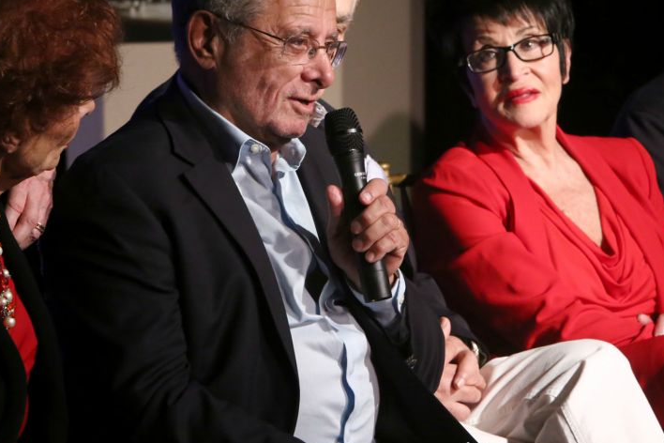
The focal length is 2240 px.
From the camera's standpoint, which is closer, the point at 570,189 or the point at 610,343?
the point at 610,343

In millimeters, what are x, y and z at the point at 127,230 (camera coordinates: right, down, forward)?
(-339, 15, 3702)

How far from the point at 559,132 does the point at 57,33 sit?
2.79 m

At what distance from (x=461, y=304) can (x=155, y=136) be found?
1.60 metres

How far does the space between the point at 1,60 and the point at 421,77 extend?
4908mm

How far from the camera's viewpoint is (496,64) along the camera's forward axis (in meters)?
5.62

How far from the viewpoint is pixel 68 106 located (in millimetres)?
3344

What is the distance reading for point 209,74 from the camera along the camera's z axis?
411 centimetres

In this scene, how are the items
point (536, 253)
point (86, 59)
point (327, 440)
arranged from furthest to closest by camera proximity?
point (536, 253) > point (327, 440) > point (86, 59)

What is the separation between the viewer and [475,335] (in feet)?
17.7

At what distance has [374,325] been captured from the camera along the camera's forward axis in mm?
4232

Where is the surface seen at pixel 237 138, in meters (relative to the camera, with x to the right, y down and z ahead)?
(-0.17, -0.15, 4.03)

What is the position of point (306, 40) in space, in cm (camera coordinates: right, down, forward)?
(-5, -33, 410)

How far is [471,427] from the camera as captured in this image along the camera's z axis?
4.58 meters

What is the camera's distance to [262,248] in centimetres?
390

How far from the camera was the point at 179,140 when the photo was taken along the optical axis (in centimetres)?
393

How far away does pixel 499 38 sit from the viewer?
5.64m

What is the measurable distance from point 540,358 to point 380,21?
3263 mm

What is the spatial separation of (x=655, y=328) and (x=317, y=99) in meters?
1.28

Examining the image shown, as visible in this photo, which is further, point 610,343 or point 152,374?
point 610,343

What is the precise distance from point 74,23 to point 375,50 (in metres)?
4.34

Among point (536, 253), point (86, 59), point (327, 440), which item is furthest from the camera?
point (536, 253)
